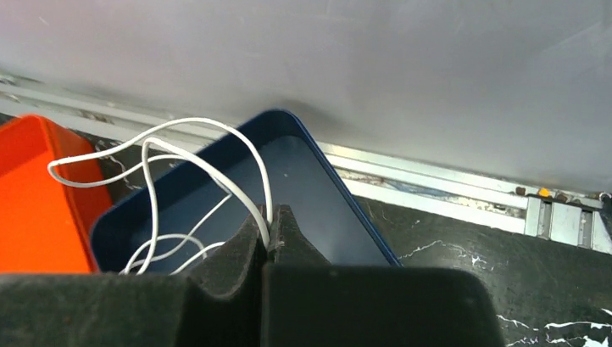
deeper object, the point at column 294, row 38 vs the point at column 305, row 282	The point at column 294, row 38
the point at column 184, row 24 z distance from camera	21.9 cm
the point at column 397, row 22 depth from viewpoint	17.2 cm
more distant of the point at column 389, row 340 / the point at column 400, row 40	The point at column 400, row 40
straight-line distance the point at column 297, row 214 to the point at column 184, row 24	17.1 cm
